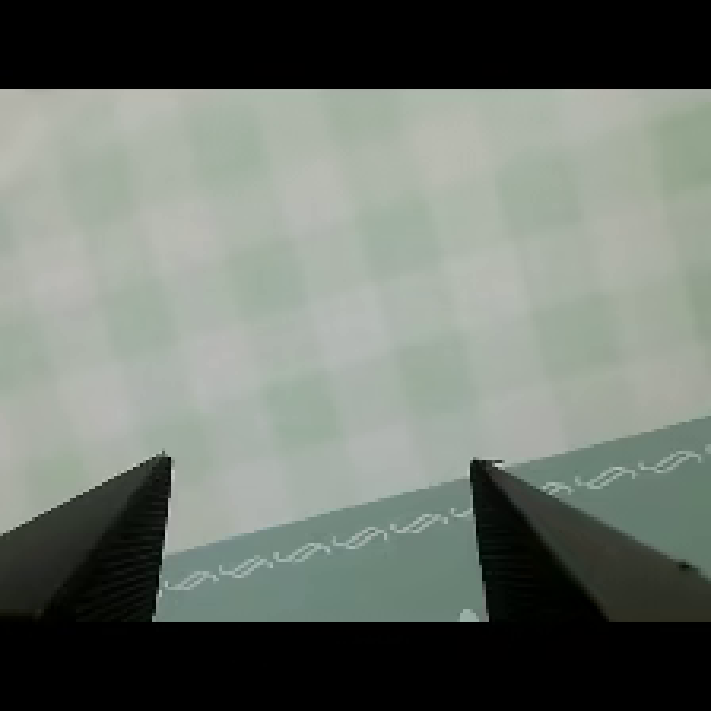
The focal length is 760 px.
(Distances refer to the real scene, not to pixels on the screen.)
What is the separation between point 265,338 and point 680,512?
0.25 meters

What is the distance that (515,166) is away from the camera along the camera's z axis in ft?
1.35

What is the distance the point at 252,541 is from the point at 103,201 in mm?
217

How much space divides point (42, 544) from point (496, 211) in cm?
36.7

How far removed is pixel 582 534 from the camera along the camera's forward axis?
0.09 meters

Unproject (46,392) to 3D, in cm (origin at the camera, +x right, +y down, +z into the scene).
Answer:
(-17.2, 1.5, 45.9)

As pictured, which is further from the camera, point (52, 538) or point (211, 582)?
point (211, 582)

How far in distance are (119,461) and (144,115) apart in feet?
0.66

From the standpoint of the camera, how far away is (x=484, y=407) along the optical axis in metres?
0.43

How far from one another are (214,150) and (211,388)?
5.37 inches

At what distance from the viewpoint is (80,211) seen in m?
0.45

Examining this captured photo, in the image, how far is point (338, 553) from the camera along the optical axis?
1.453 feet

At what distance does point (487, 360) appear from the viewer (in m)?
0.42

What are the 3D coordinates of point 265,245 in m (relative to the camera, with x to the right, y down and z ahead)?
(-0.038, -0.069, 0.435)

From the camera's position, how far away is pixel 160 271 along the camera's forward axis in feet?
1.46

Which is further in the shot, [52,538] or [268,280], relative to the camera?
[268,280]

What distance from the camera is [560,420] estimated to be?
42.2 cm

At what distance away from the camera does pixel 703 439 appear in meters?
0.41

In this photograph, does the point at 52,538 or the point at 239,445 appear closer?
the point at 52,538

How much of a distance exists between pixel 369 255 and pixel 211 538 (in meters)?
0.19

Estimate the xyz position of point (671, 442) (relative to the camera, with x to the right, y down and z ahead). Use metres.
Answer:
(0.186, 0.041, 0.416)
